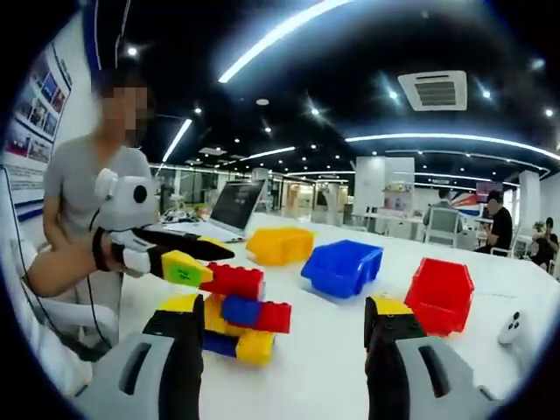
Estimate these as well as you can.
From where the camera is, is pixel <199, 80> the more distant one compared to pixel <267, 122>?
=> no
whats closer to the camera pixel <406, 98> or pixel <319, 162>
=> pixel <406, 98>
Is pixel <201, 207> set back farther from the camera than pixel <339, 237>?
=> yes
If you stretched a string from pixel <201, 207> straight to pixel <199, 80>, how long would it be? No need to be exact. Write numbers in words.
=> two hundred fifty-seven centimetres
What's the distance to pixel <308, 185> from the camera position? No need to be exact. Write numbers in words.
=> five hundred twenty-two centimetres
